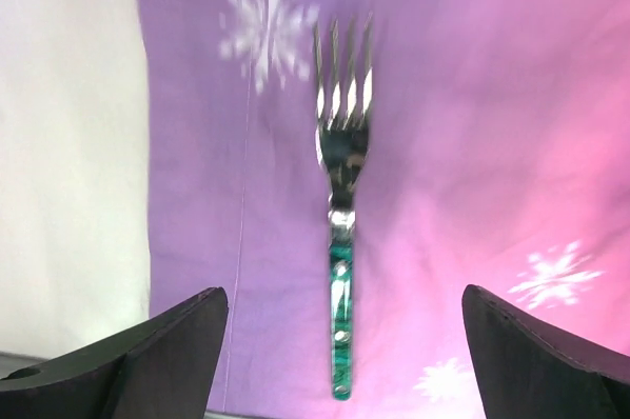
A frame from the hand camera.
**Can you tell me the distance from the gripper's fingers to the fork at 342,96? Use a full sentence.**
The fork at 342,96 sits 8.6 cm from the gripper's fingertips.

